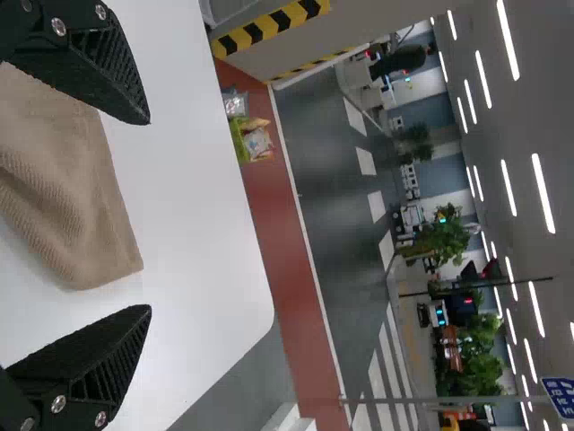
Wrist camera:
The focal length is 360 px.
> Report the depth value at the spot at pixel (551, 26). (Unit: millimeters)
3964
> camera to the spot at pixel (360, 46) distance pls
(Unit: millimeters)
2741
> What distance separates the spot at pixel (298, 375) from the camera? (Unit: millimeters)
2451
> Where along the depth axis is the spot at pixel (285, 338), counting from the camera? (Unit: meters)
2.405
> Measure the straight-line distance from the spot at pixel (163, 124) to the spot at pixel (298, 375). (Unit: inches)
93.4
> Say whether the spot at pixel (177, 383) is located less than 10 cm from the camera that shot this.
no
